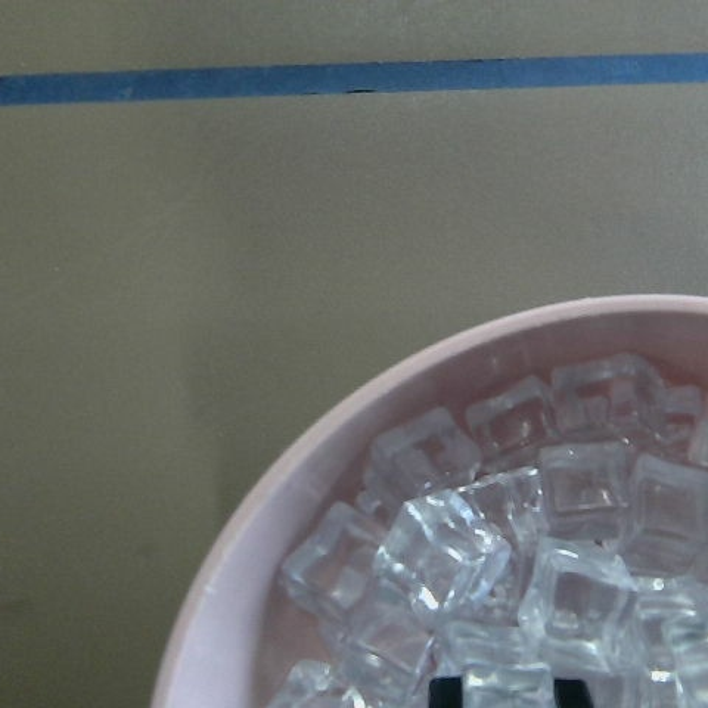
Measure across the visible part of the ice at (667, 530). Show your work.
Real size ≈ 2.9 cm
Edges: (662, 575), (677, 464)
Size in pixels = √((677 - 662)² + (575 - 464)²) = 112 px
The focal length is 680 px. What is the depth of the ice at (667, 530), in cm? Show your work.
Depth = focal length × real size / size in pixels = 680 × 2.9 / 112 = 17.6 cm
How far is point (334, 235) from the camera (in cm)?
23.2
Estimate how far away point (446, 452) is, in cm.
18.5
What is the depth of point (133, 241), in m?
0.229
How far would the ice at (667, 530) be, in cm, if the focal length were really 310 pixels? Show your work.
Depth = focal length × real size / size in pixels = 310 × 2.9 / 112 = 8.0 cm
